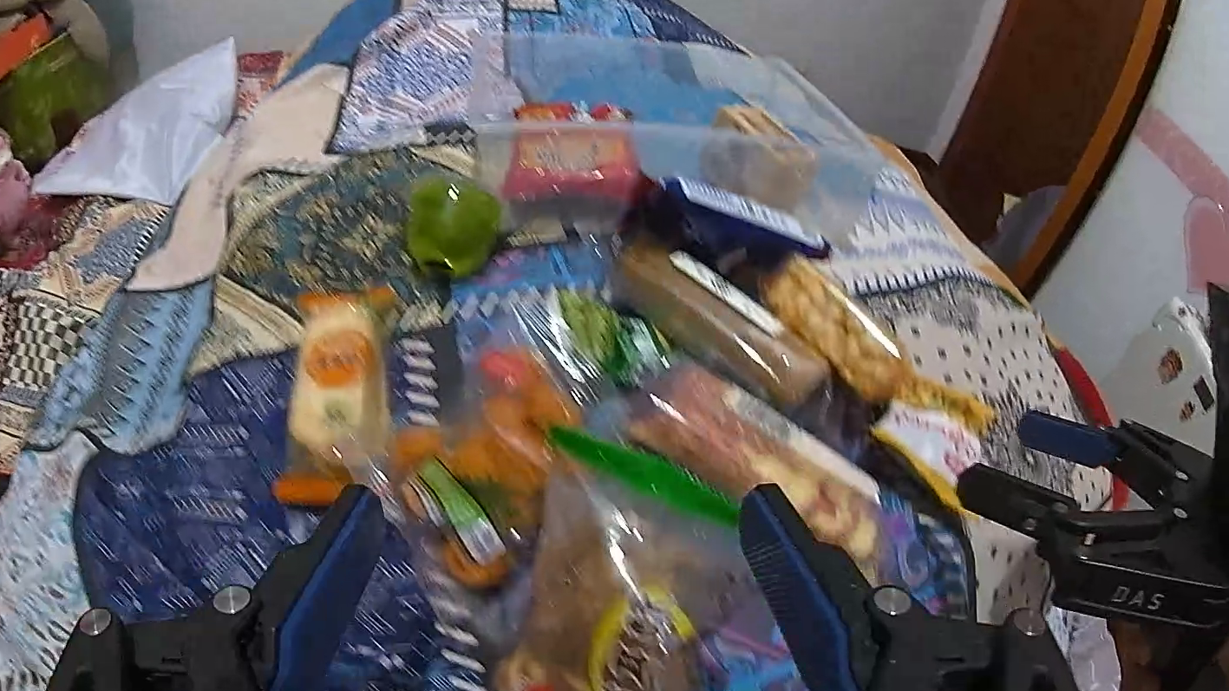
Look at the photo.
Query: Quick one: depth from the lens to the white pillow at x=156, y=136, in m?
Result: 0.629 m
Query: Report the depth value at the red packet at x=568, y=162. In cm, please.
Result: 27.2 cm
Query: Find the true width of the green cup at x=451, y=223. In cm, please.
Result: 5.0 cm
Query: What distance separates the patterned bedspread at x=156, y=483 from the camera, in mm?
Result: 194 mm
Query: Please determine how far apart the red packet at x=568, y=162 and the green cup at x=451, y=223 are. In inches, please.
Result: 2.8 in
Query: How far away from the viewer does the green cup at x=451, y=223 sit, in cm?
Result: 25.9 cm
